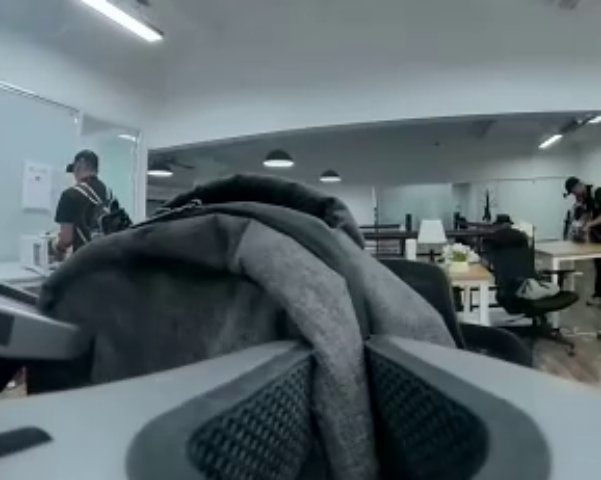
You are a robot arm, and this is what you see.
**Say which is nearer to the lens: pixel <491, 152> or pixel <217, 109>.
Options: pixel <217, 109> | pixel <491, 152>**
pixel <217, 109>

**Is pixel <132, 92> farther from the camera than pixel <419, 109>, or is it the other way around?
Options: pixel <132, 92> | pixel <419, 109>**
pixel <132, 92>

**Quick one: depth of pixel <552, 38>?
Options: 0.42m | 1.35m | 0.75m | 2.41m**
2.41m

